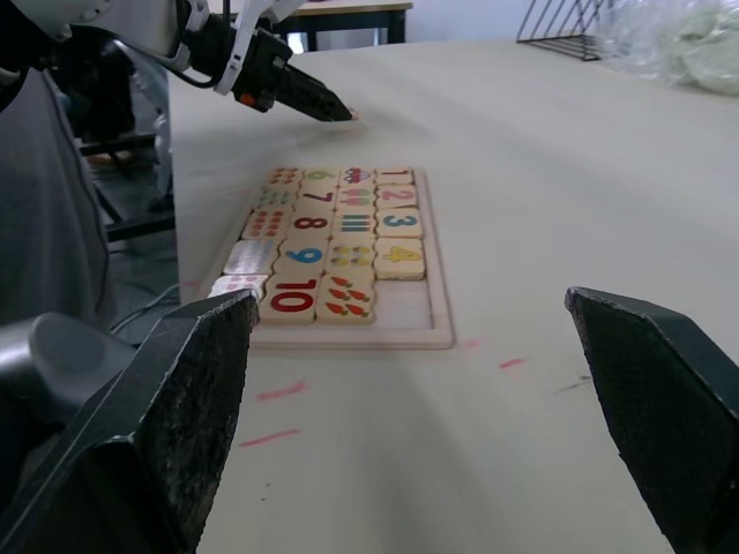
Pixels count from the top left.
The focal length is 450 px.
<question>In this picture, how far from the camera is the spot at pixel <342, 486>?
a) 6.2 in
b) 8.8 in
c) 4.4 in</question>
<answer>a) 6.2 in</answer>
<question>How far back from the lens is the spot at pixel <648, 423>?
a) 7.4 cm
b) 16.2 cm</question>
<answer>a) 7.4 cm</answer>
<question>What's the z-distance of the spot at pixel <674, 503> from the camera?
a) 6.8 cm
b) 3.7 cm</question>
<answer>a) 6.8 cm</answer>
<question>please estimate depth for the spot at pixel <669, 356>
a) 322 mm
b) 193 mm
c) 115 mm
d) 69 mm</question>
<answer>d) 69 mm</answer>
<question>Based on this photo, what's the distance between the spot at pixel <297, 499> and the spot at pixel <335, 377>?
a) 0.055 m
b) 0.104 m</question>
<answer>a) 0.055 m</answer>
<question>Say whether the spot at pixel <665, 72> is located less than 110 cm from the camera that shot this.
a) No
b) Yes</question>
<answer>b) Yes</answer>
